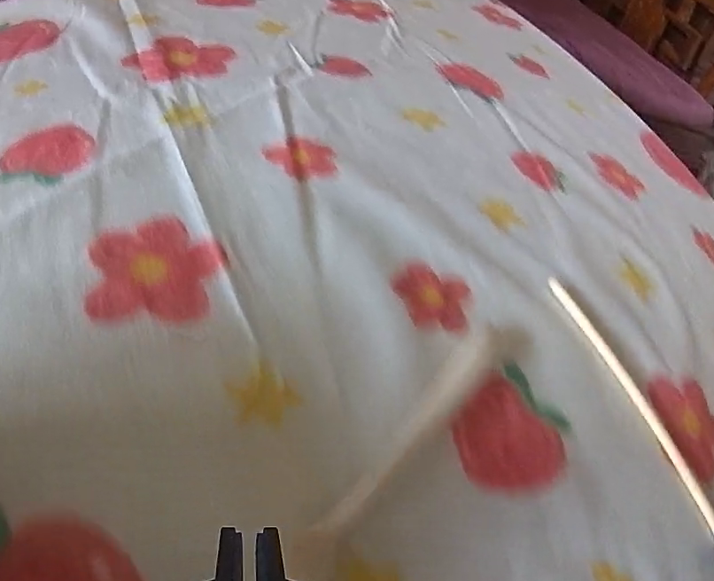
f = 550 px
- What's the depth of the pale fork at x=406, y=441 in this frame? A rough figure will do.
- Roughly 17 centimetres.
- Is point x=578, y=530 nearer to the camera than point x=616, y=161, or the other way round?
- Point x=578, y=530.
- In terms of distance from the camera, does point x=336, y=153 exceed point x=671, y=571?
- Yes.
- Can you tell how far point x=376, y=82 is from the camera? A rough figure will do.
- Roughly 33 centimetres.
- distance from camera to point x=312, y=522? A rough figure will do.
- Roughly 15 centimetres.
